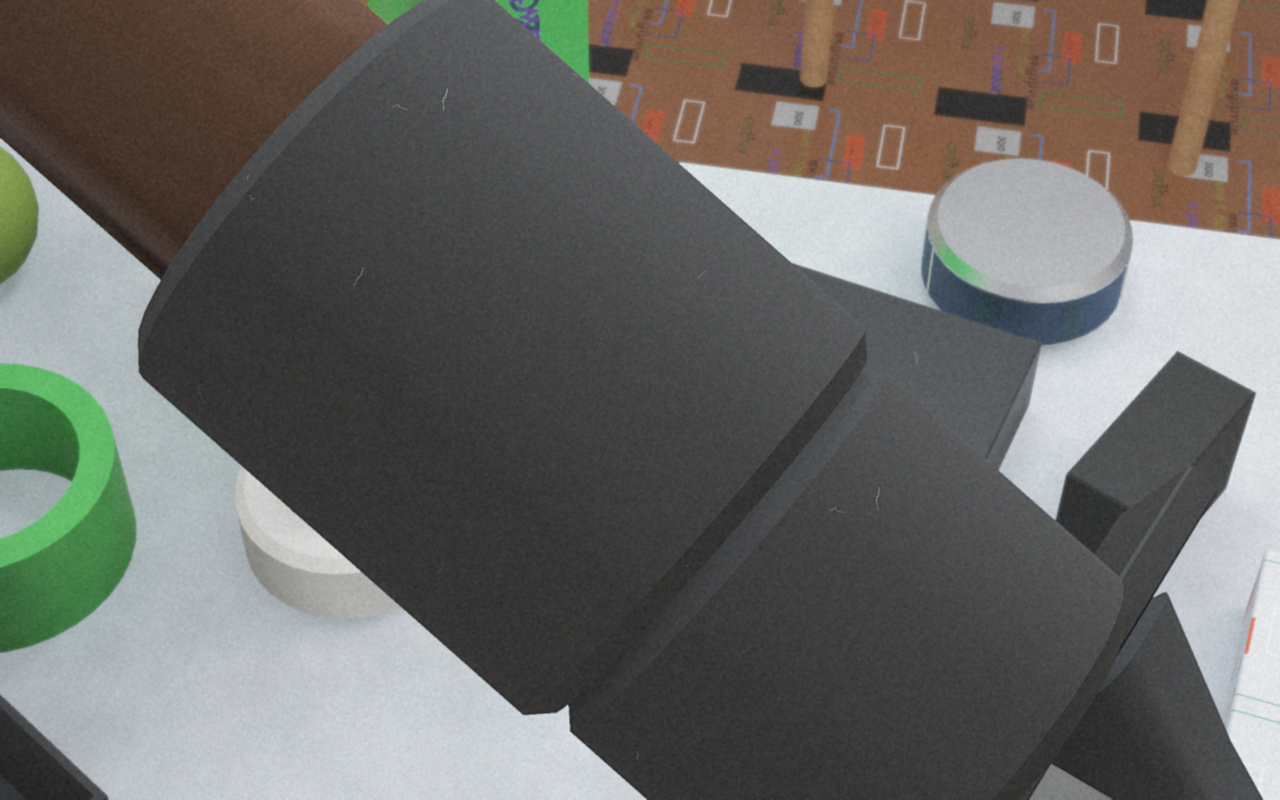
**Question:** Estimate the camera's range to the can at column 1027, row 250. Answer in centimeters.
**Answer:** 89.1 cm

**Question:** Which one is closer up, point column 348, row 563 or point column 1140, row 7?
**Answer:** Point column 348, row 563

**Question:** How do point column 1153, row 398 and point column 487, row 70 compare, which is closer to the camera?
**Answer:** Point column 487, row 70

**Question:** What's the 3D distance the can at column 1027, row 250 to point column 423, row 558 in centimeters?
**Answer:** 63.9 cm

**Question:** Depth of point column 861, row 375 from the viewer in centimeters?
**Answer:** 30.4 cm

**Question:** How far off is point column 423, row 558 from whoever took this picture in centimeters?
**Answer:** 28.4 cm

